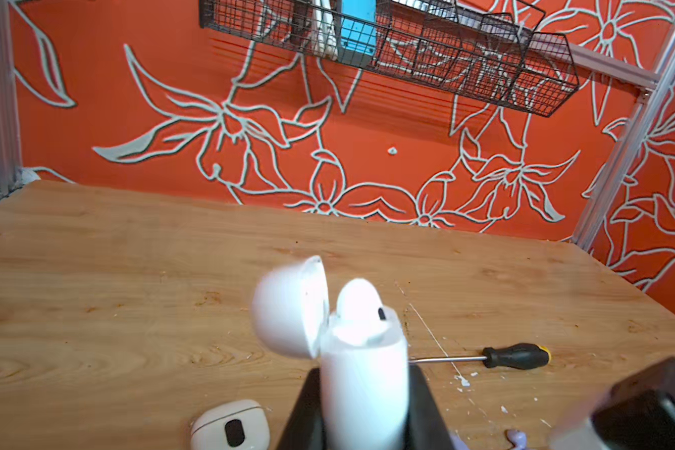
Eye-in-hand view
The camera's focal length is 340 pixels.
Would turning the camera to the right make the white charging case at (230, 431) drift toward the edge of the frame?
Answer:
yes
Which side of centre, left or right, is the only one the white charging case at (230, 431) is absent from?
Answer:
right
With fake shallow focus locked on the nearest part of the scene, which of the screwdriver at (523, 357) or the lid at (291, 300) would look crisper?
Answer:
the lid
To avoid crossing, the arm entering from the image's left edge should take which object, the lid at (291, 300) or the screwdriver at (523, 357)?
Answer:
the lid
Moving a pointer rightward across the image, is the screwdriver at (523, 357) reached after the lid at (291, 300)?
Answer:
yes
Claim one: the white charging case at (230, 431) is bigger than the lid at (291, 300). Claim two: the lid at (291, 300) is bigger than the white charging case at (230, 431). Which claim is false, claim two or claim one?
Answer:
claim two
